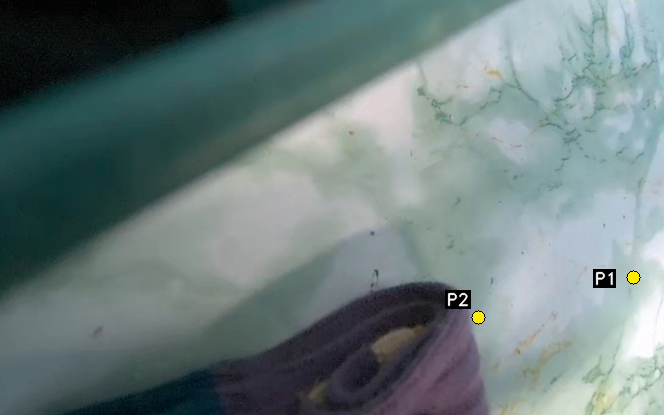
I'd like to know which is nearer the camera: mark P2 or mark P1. Should be mark P2.
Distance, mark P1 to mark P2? 0.099 metres or so.
